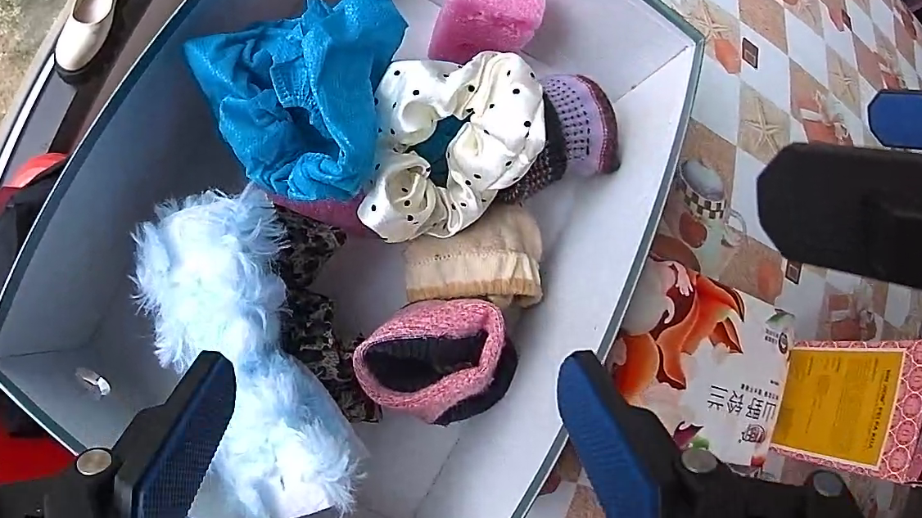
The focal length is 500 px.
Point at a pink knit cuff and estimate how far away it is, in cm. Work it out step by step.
Location: (434, 362)
Edge pixels: (362, 388), (509, 337)
Span in the image = sqrt((509 - 362)^2 + (388 - 337)^2) = 156 px
True span: about 6.3 cm
Depth = focal length * true span / span in the image = 500 * 6.3 / 156 = 20.2 cm
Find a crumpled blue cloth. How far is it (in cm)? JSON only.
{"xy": [293, 93], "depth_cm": 17.0}
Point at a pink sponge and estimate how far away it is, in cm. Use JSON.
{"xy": [490, 9], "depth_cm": 22.3}
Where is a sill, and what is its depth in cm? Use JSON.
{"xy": [133, 26], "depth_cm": 65.7}
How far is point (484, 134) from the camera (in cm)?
18.4
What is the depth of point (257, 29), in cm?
18.7
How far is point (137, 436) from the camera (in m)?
0.075
